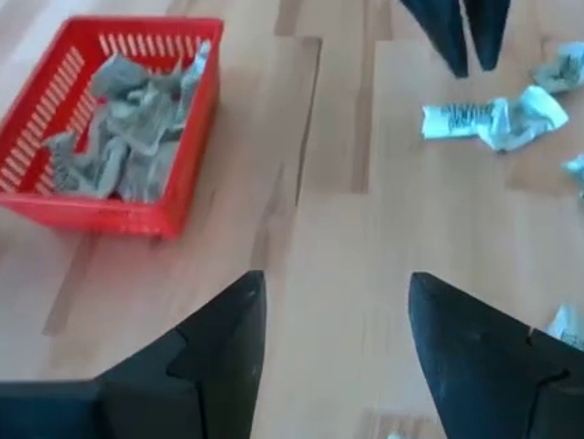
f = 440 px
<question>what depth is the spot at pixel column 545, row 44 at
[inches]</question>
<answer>~13.5 inches</answer>
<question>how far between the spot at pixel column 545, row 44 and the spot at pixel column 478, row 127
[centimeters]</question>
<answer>~11.9 centimeters</answer>
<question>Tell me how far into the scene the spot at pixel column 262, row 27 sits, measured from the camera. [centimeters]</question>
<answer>~37.4 centimeters</answer>
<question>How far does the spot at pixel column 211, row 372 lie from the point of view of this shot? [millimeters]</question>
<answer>~62 millimeters</answer>
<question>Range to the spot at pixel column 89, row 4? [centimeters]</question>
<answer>~40.7 centimeters</answer>
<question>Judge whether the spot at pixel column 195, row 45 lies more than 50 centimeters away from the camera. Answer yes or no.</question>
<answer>no</answer>
